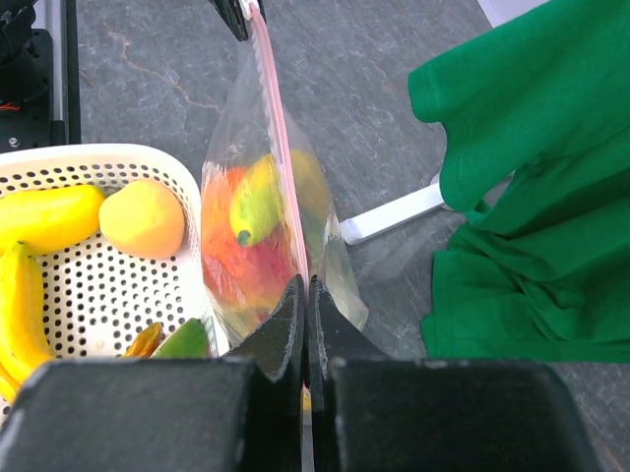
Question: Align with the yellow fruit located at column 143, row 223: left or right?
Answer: Horizontally, the yellow fruit located at column 143, row 223 is offset from the gripper to the left.

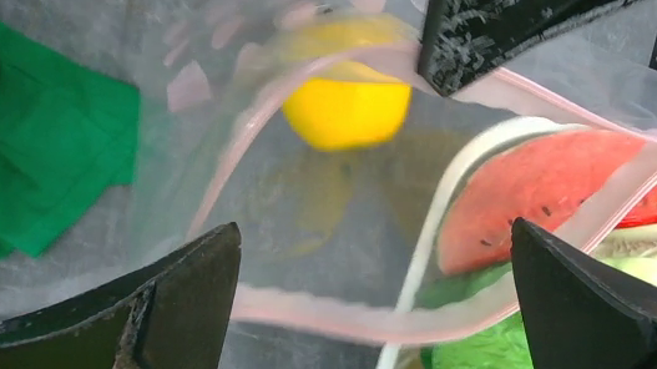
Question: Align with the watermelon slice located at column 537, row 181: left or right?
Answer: Horizontally, the watermelon slice located at column 537, row 181 is offset from the gripper to the right.

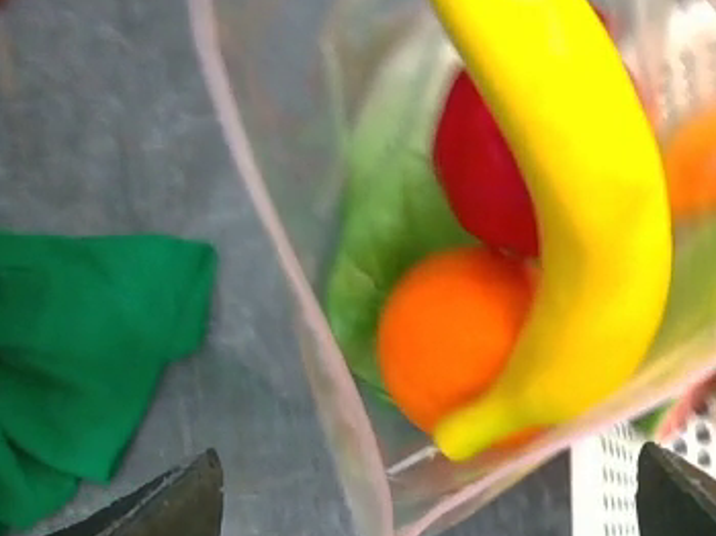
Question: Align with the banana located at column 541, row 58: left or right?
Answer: Horizontally, the banana located at column 541, row 58 is offset from the gripper to the right.

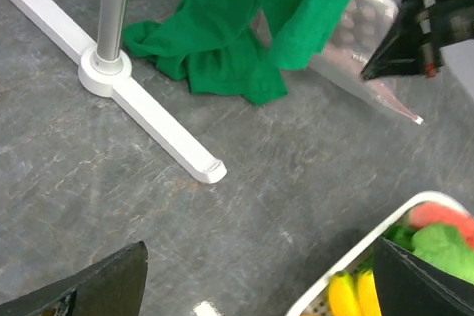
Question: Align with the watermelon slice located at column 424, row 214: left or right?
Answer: Horizontally, the watermelon slice located at column 424, row 214 is offset from the gripper to the right.

